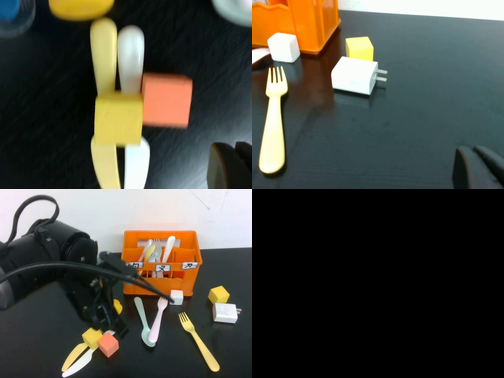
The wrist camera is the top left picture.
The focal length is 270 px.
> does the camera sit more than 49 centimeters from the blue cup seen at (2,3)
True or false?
False
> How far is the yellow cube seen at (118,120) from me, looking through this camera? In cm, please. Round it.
Approximately 21 centimeters.
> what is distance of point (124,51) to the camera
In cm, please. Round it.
23 centimeters, roughly.
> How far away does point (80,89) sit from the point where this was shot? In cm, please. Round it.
The depth is 24 centimeters.
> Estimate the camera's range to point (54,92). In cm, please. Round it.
The depth is 24 centimeters.
